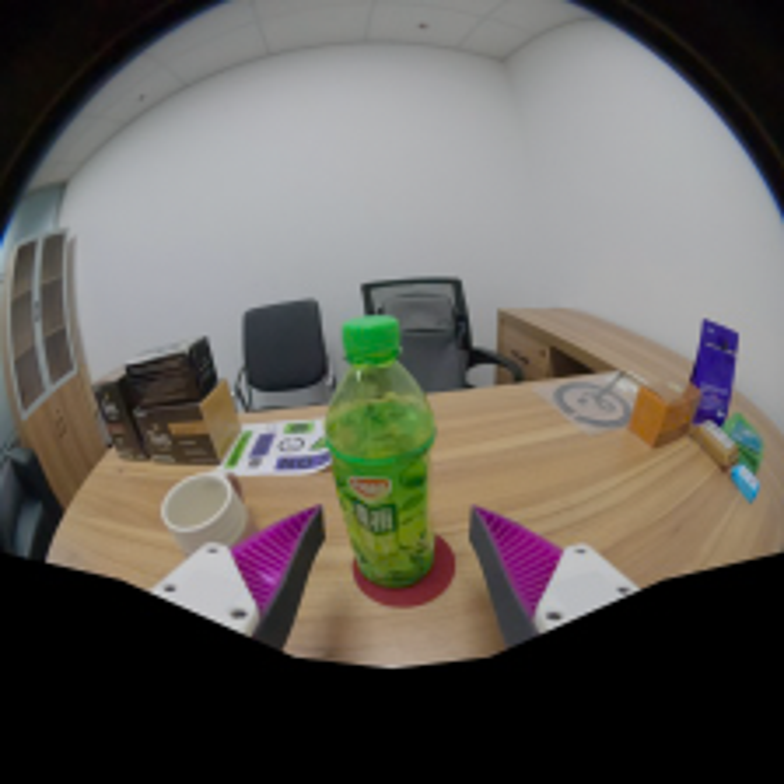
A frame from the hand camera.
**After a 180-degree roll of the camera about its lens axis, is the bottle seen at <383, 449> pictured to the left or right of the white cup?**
left

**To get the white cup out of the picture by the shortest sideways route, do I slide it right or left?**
left

